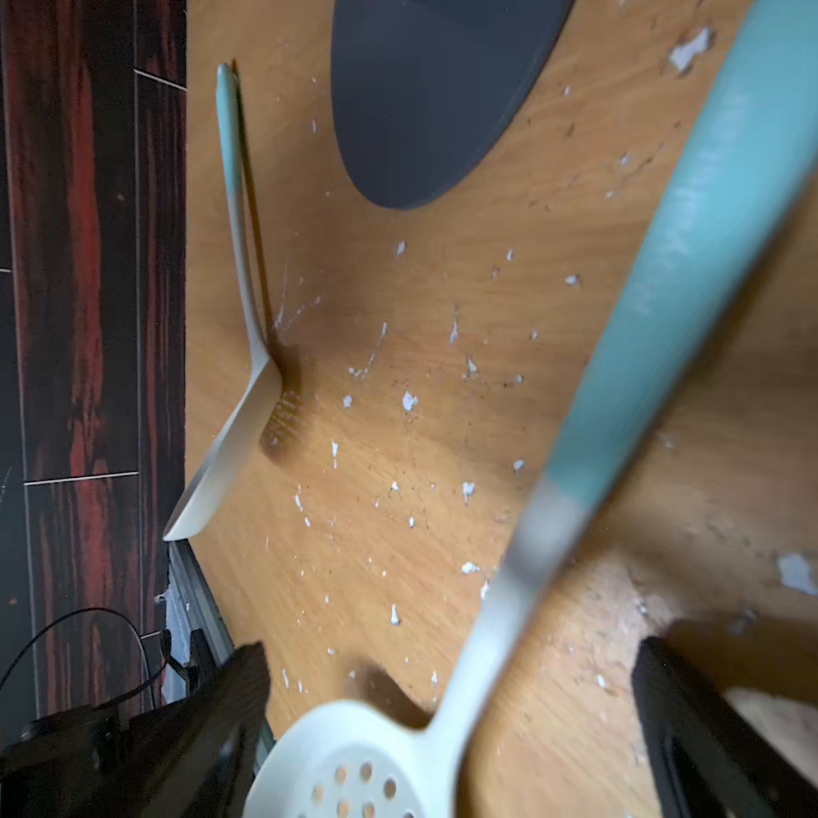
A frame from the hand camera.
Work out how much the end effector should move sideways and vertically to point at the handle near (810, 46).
5.3 cm to the right and 10.2 cm up should do it.

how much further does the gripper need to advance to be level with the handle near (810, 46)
Looks like 1.8 cm.

